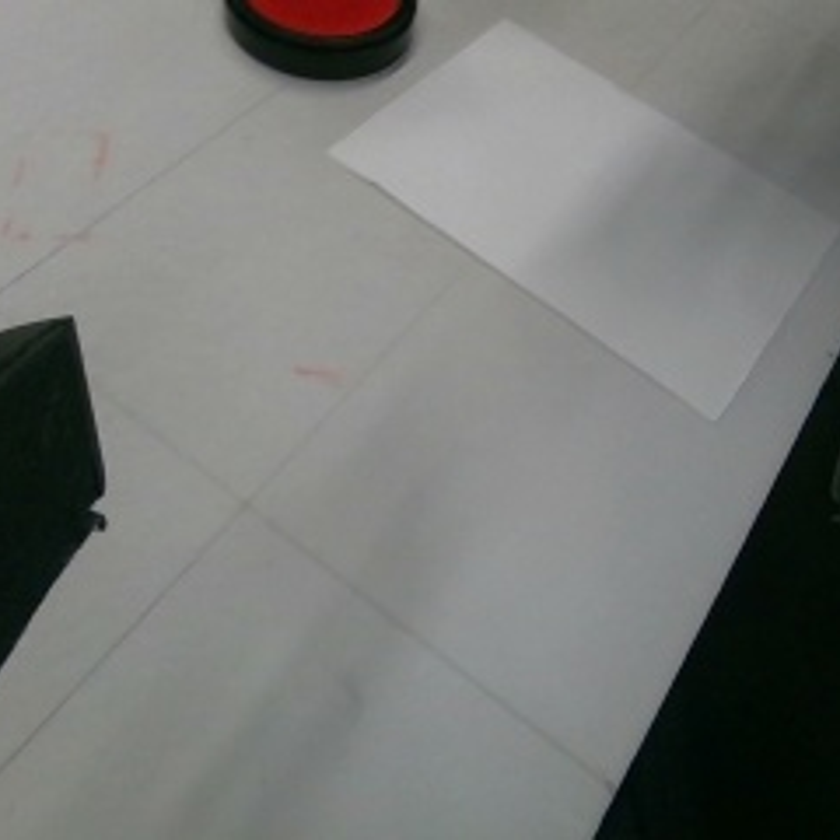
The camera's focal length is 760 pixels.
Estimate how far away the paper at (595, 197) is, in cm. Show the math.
True size ~ 14.6 cm
Endpoints: (426, 80), (779, 326)
Size in the image = sqrt((779 - 426)**2 + (326 - 80)**2) = 430 px
Distance from the camera = focal length * true size / size in the image = 760 * 14.6 / 430 = 25.8 cm
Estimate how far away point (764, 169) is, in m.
0.27
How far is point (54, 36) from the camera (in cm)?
25.4
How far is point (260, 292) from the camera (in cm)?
21.7
